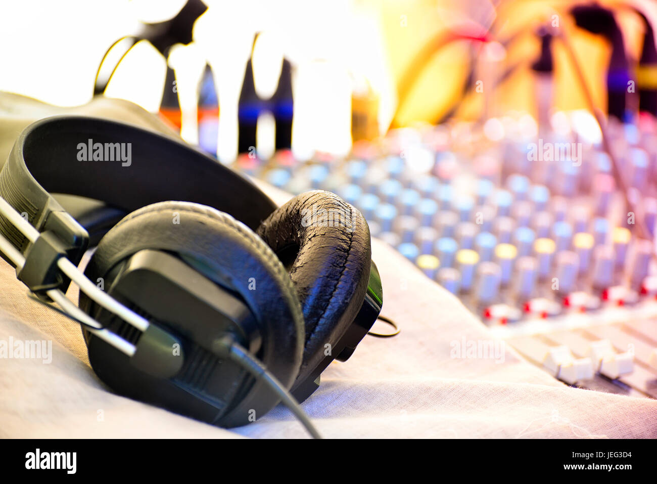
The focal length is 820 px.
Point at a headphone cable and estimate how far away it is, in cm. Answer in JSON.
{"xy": [263, 376], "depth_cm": 29.5}
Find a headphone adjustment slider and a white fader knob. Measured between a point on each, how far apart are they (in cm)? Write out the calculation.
Headphone adjustment slider: at (43, 264), depth ~ 30.4 cm
White fader knob: at (567, 365), depth ~ 43.6 cm
Offset in the image plane ~ 24.0 cm
Depth offset = 43.6 - 30.4 = 13.2 cm
Distance = sqrt(offset in the image plane**2 + depth offset**2) = sqrt(24.0**2 + 13.2**2) = 27.4 cm
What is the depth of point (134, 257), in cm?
30.0
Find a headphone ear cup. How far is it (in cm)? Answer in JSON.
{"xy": [224, 269], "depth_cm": 29.3}
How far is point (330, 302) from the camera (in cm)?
33.4
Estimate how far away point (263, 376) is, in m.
0.295
